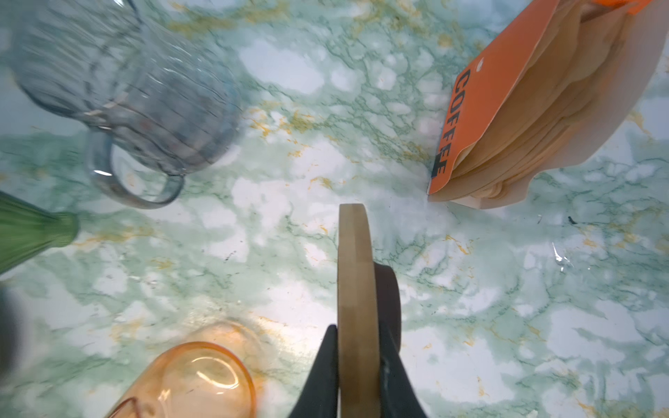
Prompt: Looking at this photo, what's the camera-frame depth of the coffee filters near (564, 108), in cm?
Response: 13.4

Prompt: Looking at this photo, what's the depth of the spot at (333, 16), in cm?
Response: 23.2

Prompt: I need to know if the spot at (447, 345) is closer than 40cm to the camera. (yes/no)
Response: Yes

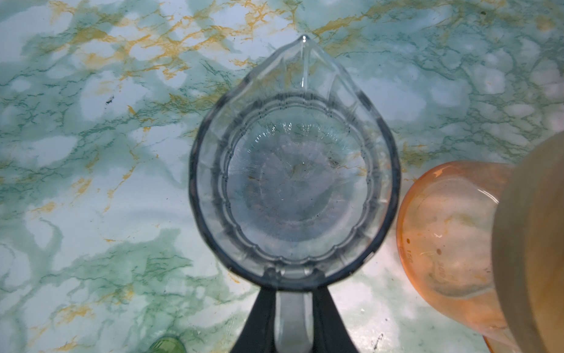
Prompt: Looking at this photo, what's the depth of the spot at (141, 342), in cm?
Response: 17.2

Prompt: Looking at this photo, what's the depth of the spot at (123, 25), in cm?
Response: 18.9

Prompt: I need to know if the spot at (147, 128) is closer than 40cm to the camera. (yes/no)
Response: Yes

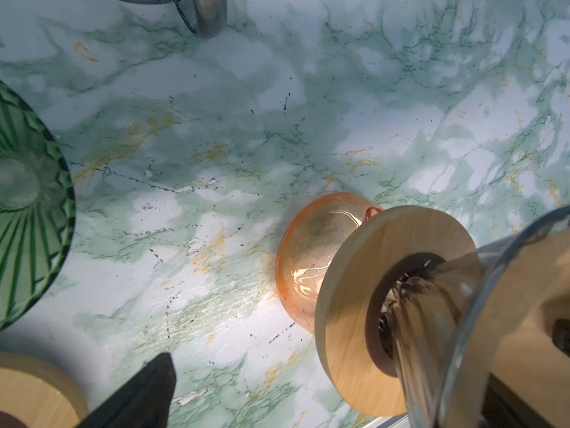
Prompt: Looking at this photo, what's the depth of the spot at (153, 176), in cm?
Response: 18.6

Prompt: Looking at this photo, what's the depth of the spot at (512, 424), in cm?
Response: 6.4

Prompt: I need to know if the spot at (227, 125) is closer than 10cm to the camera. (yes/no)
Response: No

